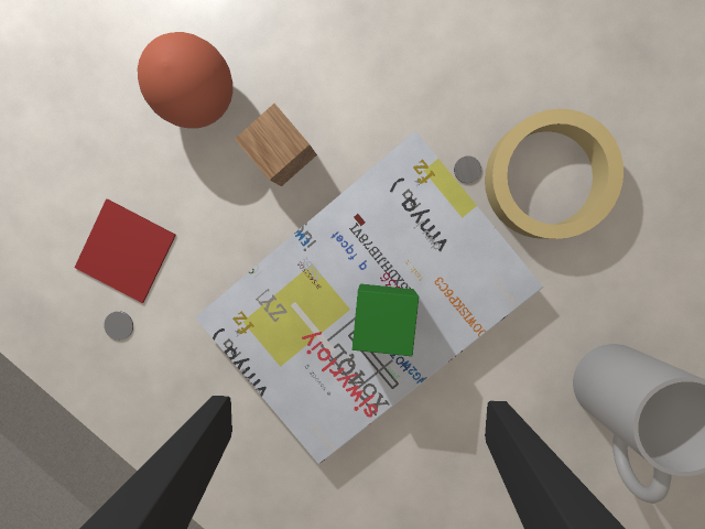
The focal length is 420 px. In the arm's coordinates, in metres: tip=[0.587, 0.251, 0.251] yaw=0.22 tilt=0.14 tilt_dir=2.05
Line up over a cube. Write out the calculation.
Cube: pixel (386, 320)
Going straight down, the gripper lands at: (368, 320)
Gap right in the image ~ 0.012 m
Gap up in the image ~ 0.000 m
Image right, in the arm's axes = (cos(yaw), sin(yaw)) = (cos(0.22), sin(0.22)) = (0.976, 0.218)
Image up, in the arm's axes = (-sin(yaw), cos(yaw)) = (-0.218, 0.976)
Move = gap right * image right + gap up * image up = 0.012 * (0.976, 0.218) + 0.000 * (-0.218, 0.976) = (0.012, 0.003) m
New position = tip + move = (0.587, 0.251) + (0.012, 0.003) = (0.599, 0.254) m
Length of the move = sqrt(0.012**2 + 0.003**2) = 0.012 m
Lined up before moving (within 0.02 m)? 0.012 < 0.02, so yes
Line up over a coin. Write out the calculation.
Coin: pixel (467, 169)
Going straight down, the gripper lands at: (368, 320)
Gap right in the image ~ 0.079 m
Gap up in the image ~ 0.115 m
Image right, in the arm's axes = (cos(yaw), sin(yaw)) = (cos(0.22), sin(0.22)) = (0.976, 0.218)
Image up, in the arm's axes = (-sin(yaw), cos(yaw)) = (-0.218, 0.976)
Move = gap right * image right + gap up * image up = 0.079 * (0.976, 0.218) + 0.115 * (-0.218, 0.976) = (0.052, 0.129) m
New position = tip + move = (0.587, 0.251) + (0.052, 0.129) = (0.639, 0.380) m
Length of the move = sqrt(0.052**2 + 0.129**2) = 0.139 m
Lined up before moving (within 0.02 m)? 0.139 >= 0.02, so no
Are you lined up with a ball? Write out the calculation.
Ball: pixel (185, 79)
Going straight down, the gripper lands at: (368, 320)
Gap right in the image ~ -0.128 m
Gap up in the image ~ 0.164 m
Image right, in the arm's axes = (cos(yaw), sin(yaw)) = (cos(0.22), sin(0.22)) = (0.976, 0.218)
Image up, in the arm's axes = (-sin(yaw), cos(yaw)) = (-0.218, 0.976)
Move = gap right * image right + gap up * image up = -0.128 * (0.976, 0.218) + 0.164 * (-0.218, 0.976) = (-0.161, 0.132) m
New position = tip + move = (0.587, 0.251) + (-0.161, 0.132) = (0.426, 0.383) m
Length of the move = sqrt((-0.161)**2 + 0.132**2) = 0.208 m
Lined up (within 0.02 m)? 0.208 >= 0.02, so no
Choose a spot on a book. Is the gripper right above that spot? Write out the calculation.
Book: pixel (322, 277)
Going straight down, the gripper lands at: (368, 320)
Gap right in the image ~ -0.038 m
Gap up in the image ~ 0.026 m
Image right, in the arm's axes = (cos(yaw), sin(yaw)) = (cos(0.22), sin(0.22)) = (0.976, 0.218)
Image up, in the arm's axes = (-sin(yaw), cos(yaw)) = (-0.218, 0.976)
Move = gap right * image right + gap up * image up = -0.038 * (0.976, 0.218) + 0.026 * (-0.218, 0.976) = (-0.043, 0.017) m
New position = tip + move = (0.587, 0.251) + (-0.043, 0.017) = (0.544, 0.268) m
Length of the move = sqrt((-0.043)**2 + 0.017**2) = 0.046 m
Lined up (within 0.02 m)? 0.046 >= 0.02, so no
